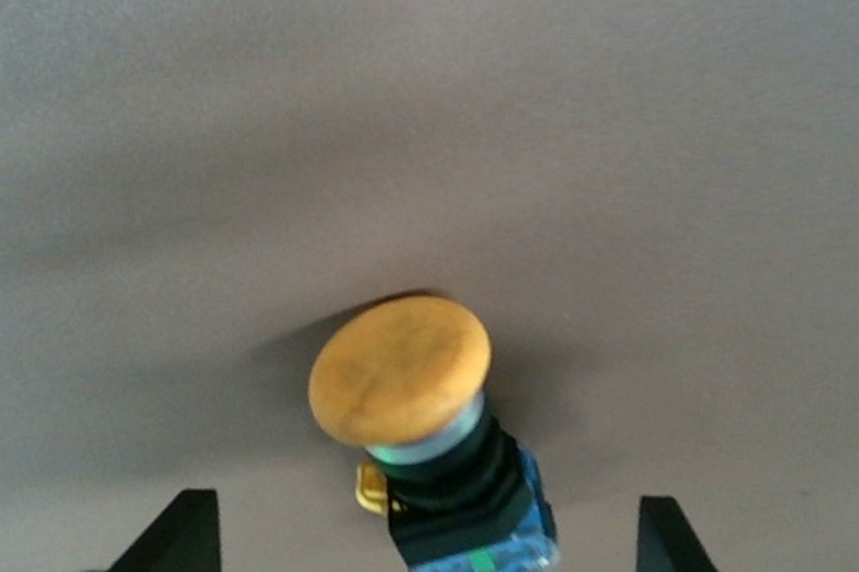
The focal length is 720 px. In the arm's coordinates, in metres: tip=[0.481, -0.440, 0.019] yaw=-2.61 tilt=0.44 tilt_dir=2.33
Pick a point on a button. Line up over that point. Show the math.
Button: pixel (432, 460)
Where the gripper would land: (429, 536)
Offset right in the image ≈ 0.002 m
Offset up in the image ≈ 0.025 m
Image right, in the arm's axes = (cos(yaw), sin(yaw)) = (cos(-2.61), sin(-2.61)) = (-0.862, -0.507)
Image up, in the arm's axes = (-sin(yaw), cos(yaw)) = (0.507, -0.862)
Move = offset right * image right + offset up * image up = 0.002 * (-0.862, -0.507) + 0.025 * (0.507, -0.862) = (0.011, -0.023) m
Target = tip + move = (0.481, -0.440) + (0.011, -0.023) = (0.492, -0.463) m
Length of the move = sqrt(0.011^2 + (-0.023)^2) = 0.025 m
Already lined up (within 0.02 m)? 0.025 >= 0.02, so no
